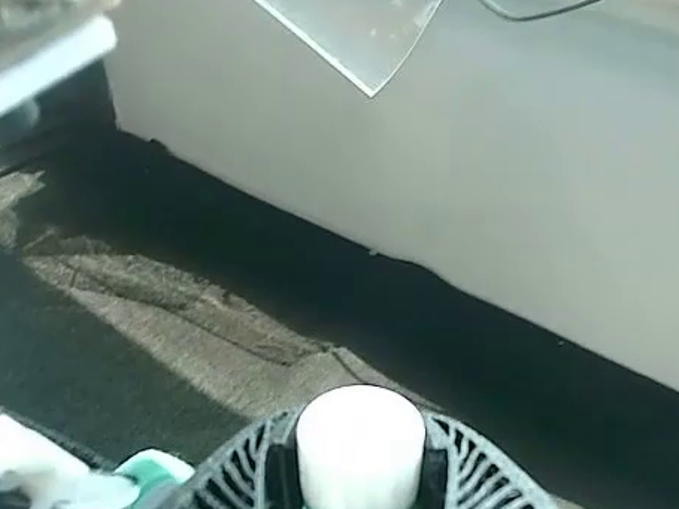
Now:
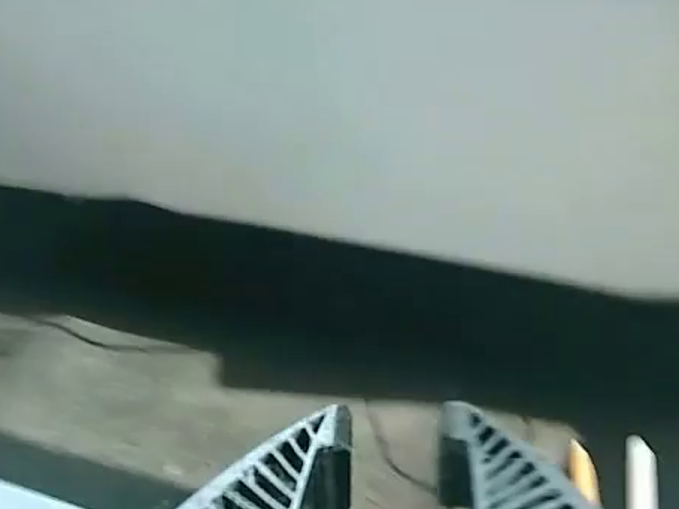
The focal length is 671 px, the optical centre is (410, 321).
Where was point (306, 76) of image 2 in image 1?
[637, 199]
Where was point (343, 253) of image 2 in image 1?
[597, 365]
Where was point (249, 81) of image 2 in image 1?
[579, 191]
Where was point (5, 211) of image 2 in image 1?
[307, 245]
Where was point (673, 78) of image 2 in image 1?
out of view
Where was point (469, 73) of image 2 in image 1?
out of view
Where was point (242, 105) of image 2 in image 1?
[561, 209]
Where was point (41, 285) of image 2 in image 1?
[323, 314]
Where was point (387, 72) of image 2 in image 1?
out of view
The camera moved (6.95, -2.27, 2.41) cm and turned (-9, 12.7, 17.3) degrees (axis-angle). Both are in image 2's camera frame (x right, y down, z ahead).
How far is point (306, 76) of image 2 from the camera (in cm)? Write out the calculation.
In image 1: (637, 199)
Lens distortion: small
Corrected for the turn = (637, 199) rotated by (9, -12.7, -17.3) degrees = (427, 54)
Shift in x = 427 − 306 = 121 px
Pixels from centre = 427 − 410 = 17 px
Depth = (focal length × move right − pixels from centre × move ahead) ÷ shift = (671 × 6.95 − 17 × 2.41) ÷ 121 = (4663.45 − 40.97) ÷ 121 = 4622.48 ÷ 121 = 38.2 cm
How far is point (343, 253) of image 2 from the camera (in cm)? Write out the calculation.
In image 1: (597, 365)
Lens distortion: small
Corrected for the turn = (597, 365) rotated by (9, -12.7, -17.3) degrees = (435, 227)
Shift in x = 435 − 343 = 92 px
Pixels from centre = 435 − 410 = 25 px
Depth = (focal length × move right − pixels from centre × move ahead) ÷ shift = (671 × 6.95 − 25 × 2.41) ÷ 92 = (4663.45 − 60.25) ÷ 92 = 4603.2 ÷ 92 = 50.0 cm
